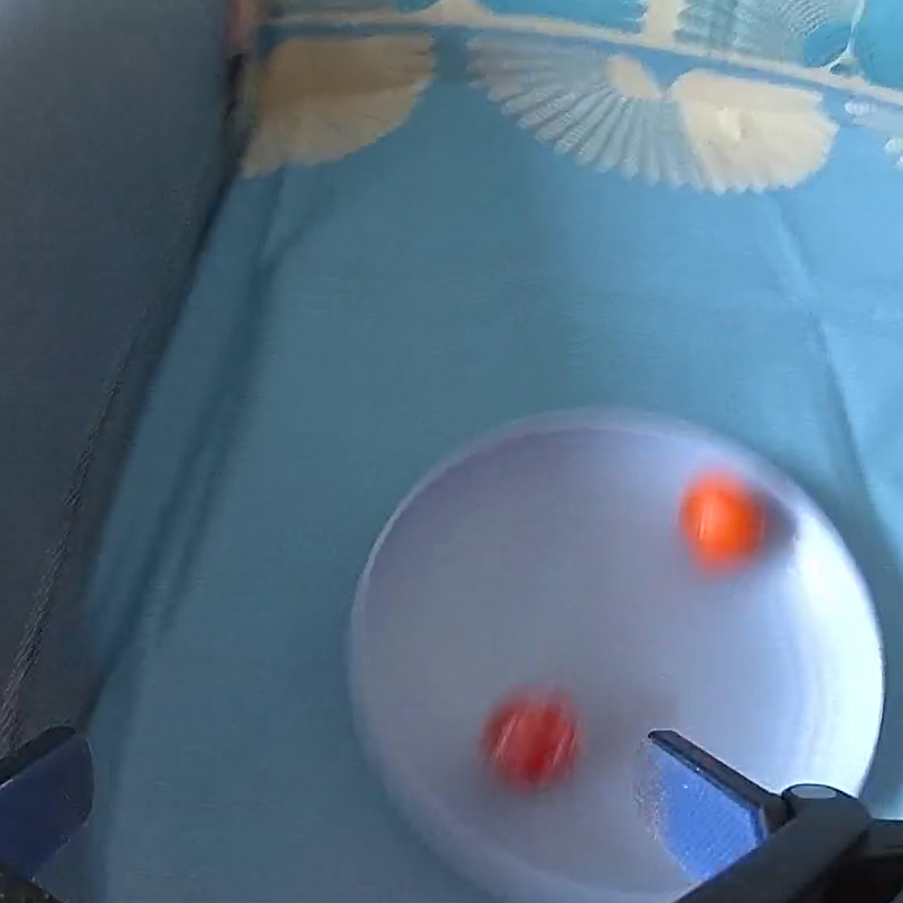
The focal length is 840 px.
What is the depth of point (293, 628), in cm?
29.4
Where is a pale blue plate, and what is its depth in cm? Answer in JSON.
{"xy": [819, 685], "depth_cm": 27.0}
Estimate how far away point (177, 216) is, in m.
0.393
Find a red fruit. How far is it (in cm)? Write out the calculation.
Position in the image: (530, 735)
Opposite edges: (487, 760), (577, 722)
Size in the image = √((577 − 487)² + (760 − 722)²) = 98 px
True size ≈ 3.1 cm
Distance = focal length × true size / size in the image = 840 × 3.1 / 98 = 26.6 cm
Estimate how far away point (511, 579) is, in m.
0.303
